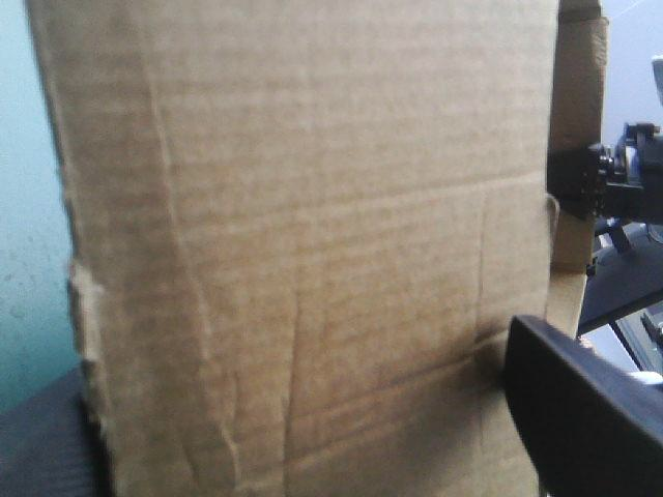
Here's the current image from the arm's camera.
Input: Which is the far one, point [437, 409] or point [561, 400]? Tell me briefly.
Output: Probably point [437, 409].
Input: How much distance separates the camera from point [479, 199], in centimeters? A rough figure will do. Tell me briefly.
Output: It's about 11 centimeters away.
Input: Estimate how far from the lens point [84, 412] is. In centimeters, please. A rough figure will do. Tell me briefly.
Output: I'd say 9 centimeters.
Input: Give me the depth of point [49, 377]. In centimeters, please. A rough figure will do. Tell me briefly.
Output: Maybe 34 centimeters.
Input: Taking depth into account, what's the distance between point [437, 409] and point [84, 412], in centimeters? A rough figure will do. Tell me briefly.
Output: Estimated: 7 centimeters.
